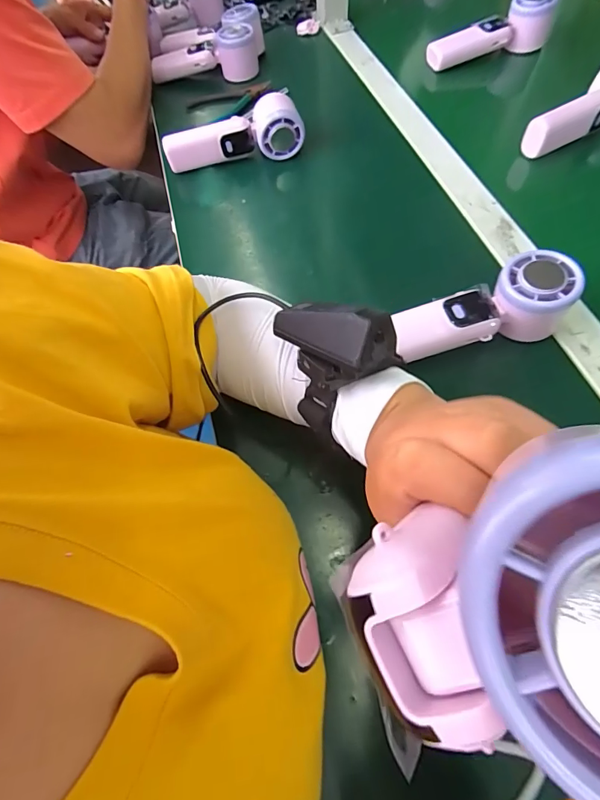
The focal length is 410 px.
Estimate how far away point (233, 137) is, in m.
0.48
